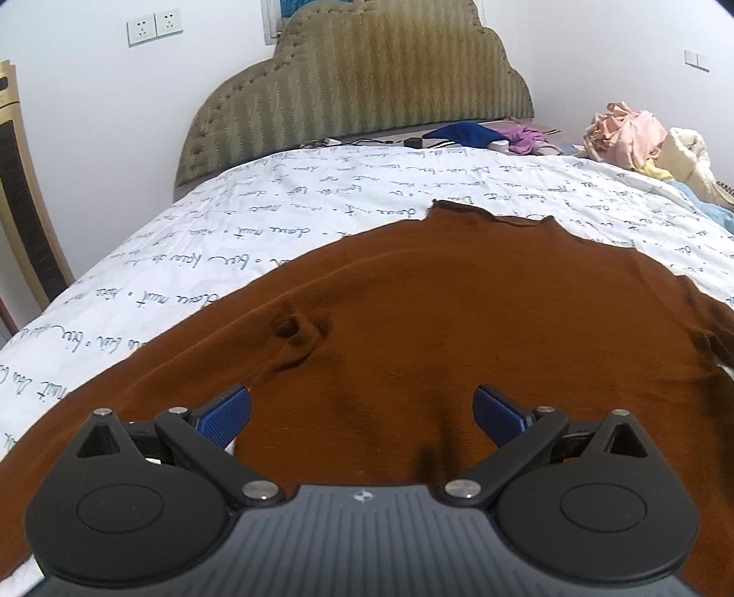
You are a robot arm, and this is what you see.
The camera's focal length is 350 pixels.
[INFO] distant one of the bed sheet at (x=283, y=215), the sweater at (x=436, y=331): the bed sheet
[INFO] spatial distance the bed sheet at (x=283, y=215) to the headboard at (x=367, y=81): 0.997 m
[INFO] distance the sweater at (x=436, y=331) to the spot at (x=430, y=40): 1.503 m
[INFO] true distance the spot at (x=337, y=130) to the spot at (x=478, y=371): 1.163 m
